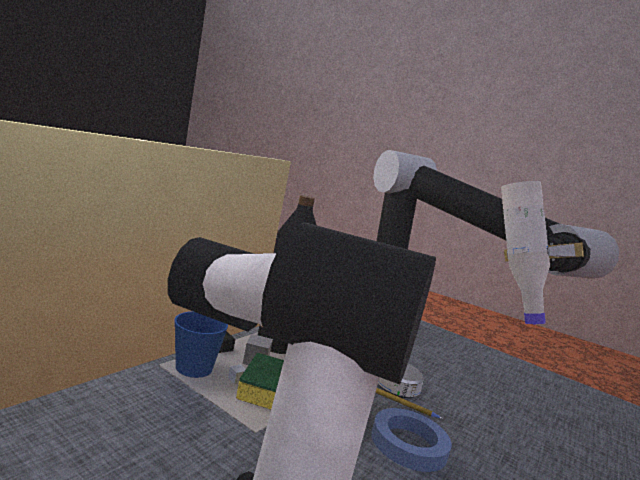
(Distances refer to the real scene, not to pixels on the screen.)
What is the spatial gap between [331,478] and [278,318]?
110 millimetres

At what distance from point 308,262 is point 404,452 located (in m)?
0.474

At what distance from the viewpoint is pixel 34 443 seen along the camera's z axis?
1.729ft

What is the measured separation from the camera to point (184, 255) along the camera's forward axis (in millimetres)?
510

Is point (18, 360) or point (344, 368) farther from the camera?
point (18, 360)

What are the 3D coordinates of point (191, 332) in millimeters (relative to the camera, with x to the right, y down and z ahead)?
(-205, 148, 713)

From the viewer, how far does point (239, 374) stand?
2.476ft

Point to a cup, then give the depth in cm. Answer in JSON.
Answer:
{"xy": [196, 345], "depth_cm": 72.2}

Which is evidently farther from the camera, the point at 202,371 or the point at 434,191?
the point at 434,191

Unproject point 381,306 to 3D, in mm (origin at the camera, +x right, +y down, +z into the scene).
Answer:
(36, 40, 273)

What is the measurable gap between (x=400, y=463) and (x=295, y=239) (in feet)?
1.607

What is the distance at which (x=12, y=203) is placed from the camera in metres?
0.830

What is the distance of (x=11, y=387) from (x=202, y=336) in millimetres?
537

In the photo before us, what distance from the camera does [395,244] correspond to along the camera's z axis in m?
1.081

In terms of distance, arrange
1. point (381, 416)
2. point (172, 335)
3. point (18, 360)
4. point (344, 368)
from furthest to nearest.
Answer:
point (172, 335), point (18, 360), point (381, 416), point (344, 368)

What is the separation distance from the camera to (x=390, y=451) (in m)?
0.661

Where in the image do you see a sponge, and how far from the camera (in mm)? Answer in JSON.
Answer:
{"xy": [260, 381], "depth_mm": 709}

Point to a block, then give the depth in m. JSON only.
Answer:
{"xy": [256, 347], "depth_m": 0.819}

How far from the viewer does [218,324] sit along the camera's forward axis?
792 millimetres

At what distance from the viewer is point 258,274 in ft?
1.248
